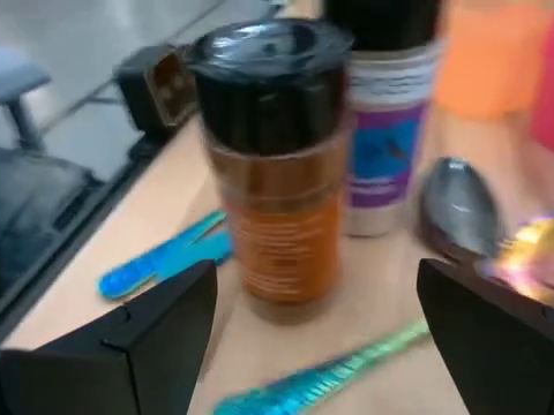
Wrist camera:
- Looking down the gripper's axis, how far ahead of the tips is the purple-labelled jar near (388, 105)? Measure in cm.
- Approximately 4.4 cm
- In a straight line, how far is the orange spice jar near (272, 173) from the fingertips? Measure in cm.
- Approximately 3.2 cm
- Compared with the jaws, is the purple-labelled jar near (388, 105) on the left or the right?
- Right
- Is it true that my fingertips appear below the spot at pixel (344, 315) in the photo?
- No
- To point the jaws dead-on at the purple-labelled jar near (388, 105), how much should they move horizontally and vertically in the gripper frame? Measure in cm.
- Right: 2.9 cm; up: 4.3 cm
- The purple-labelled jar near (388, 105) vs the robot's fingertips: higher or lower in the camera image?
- Higher
